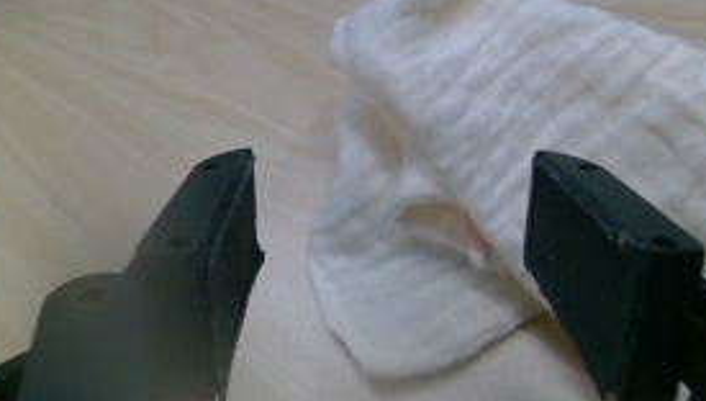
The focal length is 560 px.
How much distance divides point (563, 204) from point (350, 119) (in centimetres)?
12.4

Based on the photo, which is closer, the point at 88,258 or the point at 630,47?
the point at 630,47

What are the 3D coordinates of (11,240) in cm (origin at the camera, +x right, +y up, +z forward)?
(-13.8, -1.6, 22.5)

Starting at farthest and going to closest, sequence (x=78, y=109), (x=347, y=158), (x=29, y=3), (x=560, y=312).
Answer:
(x=29, y=3), (x=78, y=109), (x=347, y=158), (x=560, y=312)

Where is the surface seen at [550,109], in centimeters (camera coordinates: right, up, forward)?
(5.5, 2.5, 15.3)

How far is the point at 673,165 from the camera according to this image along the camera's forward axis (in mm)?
137

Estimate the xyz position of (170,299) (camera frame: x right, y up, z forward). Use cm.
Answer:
(-2.3, -1.2, 7.0)

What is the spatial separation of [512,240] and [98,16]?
0.912ft

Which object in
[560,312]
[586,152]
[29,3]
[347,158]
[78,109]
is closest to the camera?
[560,312]

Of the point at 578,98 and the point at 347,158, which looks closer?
the point at 578,98

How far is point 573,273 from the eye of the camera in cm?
8.8

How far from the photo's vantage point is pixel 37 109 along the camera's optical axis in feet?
0.897

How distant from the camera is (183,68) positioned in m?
0.267

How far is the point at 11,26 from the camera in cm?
33.2

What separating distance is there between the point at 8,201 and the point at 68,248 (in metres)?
0.048

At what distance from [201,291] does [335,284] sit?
0.111 meters

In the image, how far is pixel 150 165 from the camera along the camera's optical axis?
9.08 inches

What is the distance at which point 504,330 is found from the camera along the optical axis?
16.1 cm

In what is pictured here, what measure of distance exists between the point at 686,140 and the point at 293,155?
0.434ft

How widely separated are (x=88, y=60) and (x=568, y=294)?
28.0 cm

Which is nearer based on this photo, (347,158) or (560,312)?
(560,312)

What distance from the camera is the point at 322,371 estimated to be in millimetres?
166

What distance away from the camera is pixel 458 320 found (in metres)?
0.165
